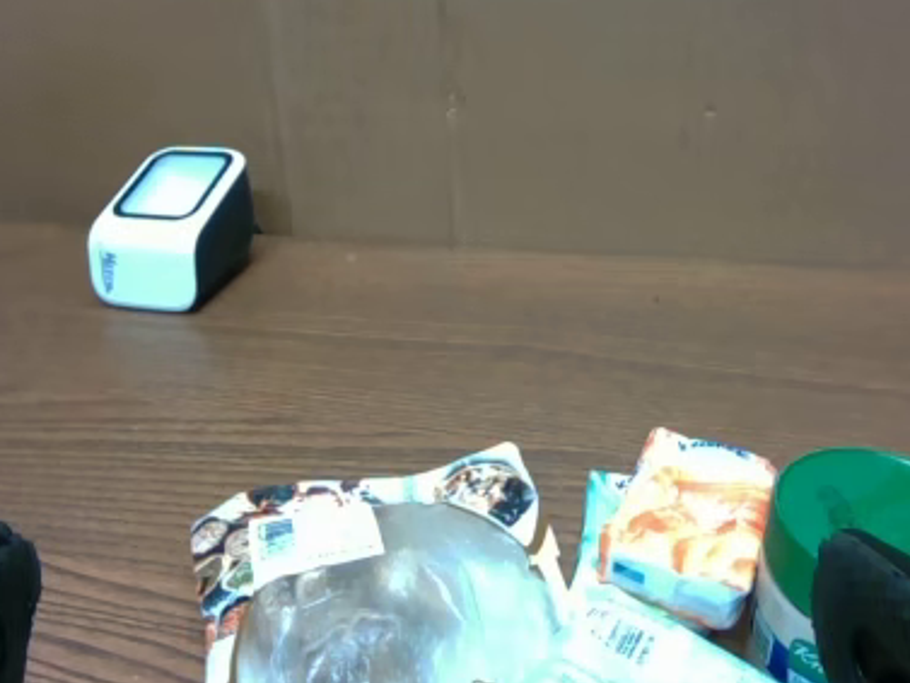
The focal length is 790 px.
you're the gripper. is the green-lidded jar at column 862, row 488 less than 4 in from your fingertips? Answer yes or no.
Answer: no
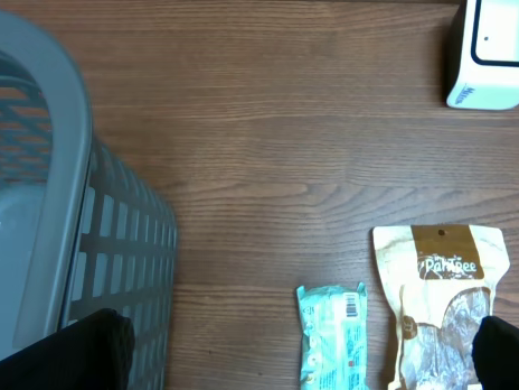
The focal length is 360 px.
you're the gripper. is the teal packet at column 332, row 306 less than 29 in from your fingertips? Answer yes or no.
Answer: yes
